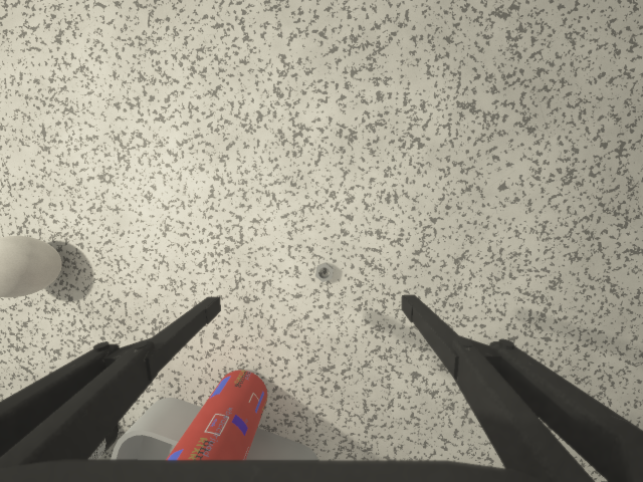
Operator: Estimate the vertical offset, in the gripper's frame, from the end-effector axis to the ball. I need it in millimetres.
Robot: Up 6 mm
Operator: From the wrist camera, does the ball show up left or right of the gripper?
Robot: Left
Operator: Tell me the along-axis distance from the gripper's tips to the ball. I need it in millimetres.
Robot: 62 mm
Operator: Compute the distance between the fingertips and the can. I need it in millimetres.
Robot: 131 mm
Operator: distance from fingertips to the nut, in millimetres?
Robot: 89 mm
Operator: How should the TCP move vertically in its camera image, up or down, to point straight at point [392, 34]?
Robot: Up
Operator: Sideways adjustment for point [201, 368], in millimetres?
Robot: Left 122 mm
